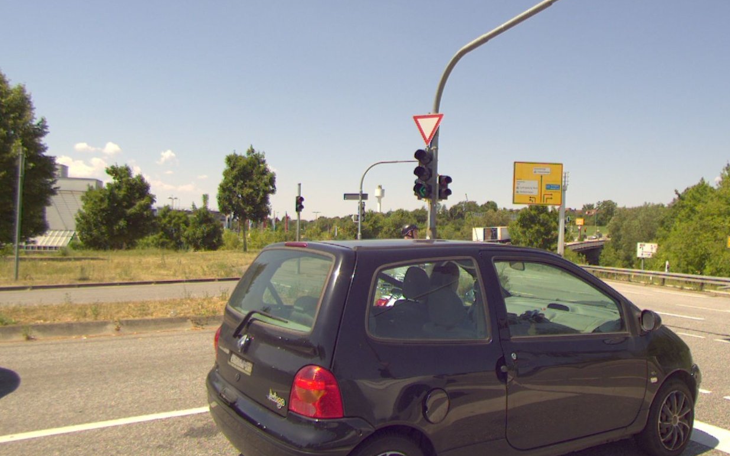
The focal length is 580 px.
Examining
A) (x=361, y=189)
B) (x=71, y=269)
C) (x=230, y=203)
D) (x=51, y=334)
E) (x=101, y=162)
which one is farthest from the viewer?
(x=230, y=203)

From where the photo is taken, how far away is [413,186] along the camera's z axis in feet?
45.3

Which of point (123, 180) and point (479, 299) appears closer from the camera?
point (479, 299)

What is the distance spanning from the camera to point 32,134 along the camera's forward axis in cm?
2600

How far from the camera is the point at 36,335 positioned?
723 cm

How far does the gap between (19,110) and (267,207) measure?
2273cm

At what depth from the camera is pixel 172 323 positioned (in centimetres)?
825

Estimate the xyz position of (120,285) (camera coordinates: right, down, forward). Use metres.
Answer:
(-5.75, 1.31, 14.12)

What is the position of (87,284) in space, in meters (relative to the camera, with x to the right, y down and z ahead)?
(-6.57, 1.29, 14.31)

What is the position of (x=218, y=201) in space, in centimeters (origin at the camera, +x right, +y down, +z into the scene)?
(-1095, -192, 4451)

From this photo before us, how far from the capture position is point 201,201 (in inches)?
2131

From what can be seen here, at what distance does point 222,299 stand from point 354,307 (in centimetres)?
103

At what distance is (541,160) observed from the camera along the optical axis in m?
48.8

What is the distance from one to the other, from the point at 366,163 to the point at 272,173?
14075 millimetres

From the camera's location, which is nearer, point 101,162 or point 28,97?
point 28,97

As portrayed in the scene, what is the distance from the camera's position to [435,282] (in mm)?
3946

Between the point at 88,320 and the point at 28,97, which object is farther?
the point at 28,97

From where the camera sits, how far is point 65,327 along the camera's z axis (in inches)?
299

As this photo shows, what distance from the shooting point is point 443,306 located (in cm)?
390

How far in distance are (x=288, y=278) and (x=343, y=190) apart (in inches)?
1224

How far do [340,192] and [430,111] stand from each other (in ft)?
65.7

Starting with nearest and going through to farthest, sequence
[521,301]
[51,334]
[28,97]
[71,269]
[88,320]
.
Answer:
[521,301]
[51,334]
[88,320]
[71,269]
[28,97]

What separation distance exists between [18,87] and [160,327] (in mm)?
20738
